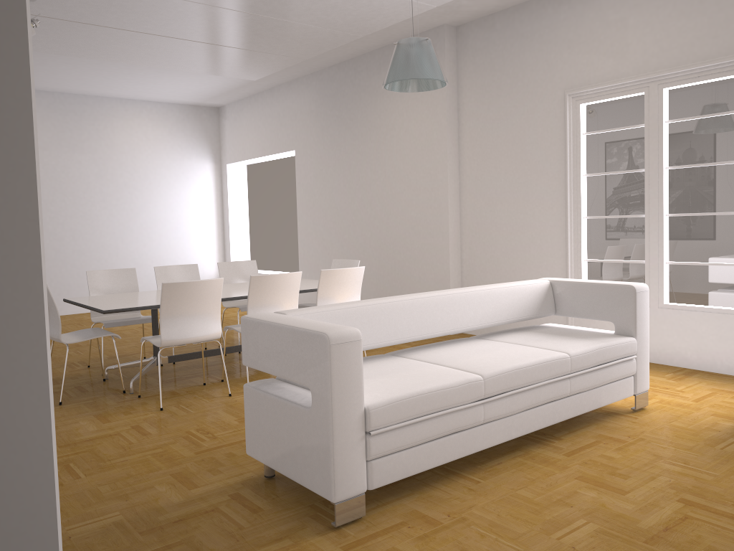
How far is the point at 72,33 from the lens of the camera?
647 cm

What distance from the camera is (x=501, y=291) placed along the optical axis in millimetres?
4292

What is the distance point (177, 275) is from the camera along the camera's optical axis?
668 cm

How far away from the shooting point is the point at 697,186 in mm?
5275

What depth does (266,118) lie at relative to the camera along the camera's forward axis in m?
10.3

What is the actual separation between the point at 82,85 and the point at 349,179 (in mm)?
4389

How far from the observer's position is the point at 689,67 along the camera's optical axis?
204 inches

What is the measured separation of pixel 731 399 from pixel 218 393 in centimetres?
376

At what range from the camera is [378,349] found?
657 cm

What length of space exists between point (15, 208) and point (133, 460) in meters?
3.81

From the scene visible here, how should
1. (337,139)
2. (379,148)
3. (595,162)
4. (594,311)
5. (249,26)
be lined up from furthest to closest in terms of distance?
(337,139), (379,148), (249,26), (595,162), (594,311)

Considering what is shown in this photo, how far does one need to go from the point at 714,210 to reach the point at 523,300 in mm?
2030

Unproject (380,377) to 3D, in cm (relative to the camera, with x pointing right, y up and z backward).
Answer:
(7, -58, -322)

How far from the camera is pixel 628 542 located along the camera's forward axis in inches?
100

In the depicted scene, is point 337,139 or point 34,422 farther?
point 337,139

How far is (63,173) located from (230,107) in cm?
299

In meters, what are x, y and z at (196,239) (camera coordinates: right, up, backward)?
(-3.07, 0.41, -11.42)

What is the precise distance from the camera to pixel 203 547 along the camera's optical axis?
2.60 meters

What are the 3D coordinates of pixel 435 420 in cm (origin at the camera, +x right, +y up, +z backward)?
(33, -75, -303)

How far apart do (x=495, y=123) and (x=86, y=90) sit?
658cm

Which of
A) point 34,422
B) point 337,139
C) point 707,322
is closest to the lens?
point 34,422

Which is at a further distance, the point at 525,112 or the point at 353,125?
the point at 353,125

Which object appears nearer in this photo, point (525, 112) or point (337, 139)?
point (525, 112)
